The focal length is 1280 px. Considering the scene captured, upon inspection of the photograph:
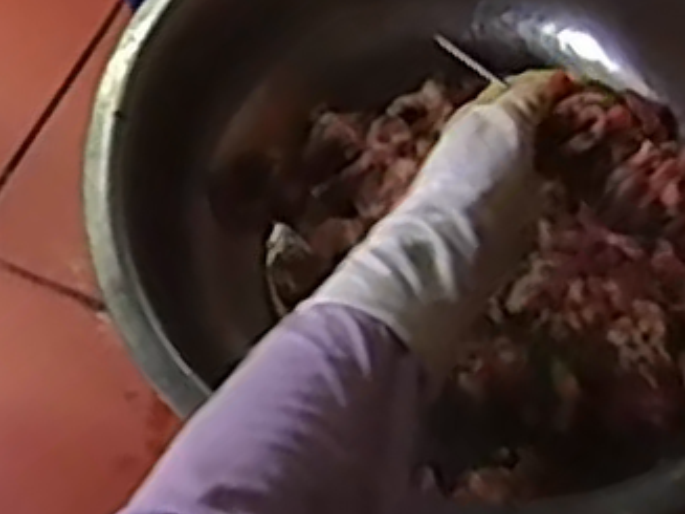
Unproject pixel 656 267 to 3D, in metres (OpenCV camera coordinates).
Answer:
(0.181, 0.006, 0.737)

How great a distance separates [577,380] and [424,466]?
10.6 centimetres

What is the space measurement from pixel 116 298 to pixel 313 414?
207 millimetres

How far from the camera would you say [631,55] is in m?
0.82

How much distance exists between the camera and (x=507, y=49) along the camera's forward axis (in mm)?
847

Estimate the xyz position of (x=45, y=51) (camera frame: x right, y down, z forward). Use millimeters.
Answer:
(-256, -177, 1101)

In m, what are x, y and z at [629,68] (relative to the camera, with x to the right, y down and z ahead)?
(0.183, -0.120, 0.812)

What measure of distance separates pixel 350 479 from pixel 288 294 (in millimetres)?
317

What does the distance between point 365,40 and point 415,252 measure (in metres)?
0.35

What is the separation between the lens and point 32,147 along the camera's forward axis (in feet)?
3.65

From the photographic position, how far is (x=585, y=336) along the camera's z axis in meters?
0.72

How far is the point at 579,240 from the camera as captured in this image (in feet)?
2.52

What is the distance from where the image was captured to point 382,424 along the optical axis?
0.50 m

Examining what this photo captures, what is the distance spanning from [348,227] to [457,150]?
7.48 inches

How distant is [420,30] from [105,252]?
1.004ft

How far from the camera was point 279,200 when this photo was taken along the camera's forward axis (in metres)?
0.80

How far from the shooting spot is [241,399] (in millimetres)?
471

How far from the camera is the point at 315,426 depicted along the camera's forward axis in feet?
1.54
